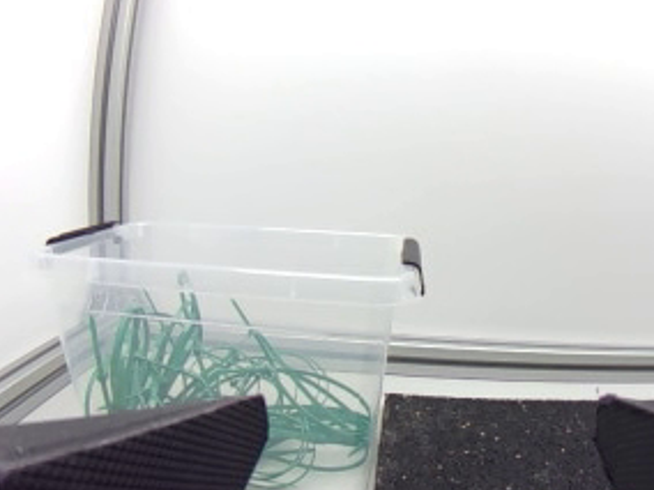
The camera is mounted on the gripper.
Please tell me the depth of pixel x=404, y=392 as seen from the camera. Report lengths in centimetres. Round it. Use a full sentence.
Along the camera's viewing axis, pixel x=404, y=392 is 54 centimeters out.
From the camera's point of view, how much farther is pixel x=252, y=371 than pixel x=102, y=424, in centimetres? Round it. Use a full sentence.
Behind pixel x=102, y=424, at a greater camera distance, sits pixel x=252, y=371, by 26 centimeters.
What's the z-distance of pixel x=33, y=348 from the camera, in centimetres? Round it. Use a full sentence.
The range from the camera to pixel x=33, y=348 is 53 centimeters.
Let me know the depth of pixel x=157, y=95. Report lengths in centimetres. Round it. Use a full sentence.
Pixel x=157, y=95 is at a depth of 64 centimeters.
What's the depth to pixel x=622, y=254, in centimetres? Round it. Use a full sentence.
The camera is separated from pixel x=622, y=254 by 57 centimeters.
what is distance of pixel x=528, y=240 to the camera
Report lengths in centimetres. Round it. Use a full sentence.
Pixel x=528, y=240 appears at a camera distance of 59 centimeters.
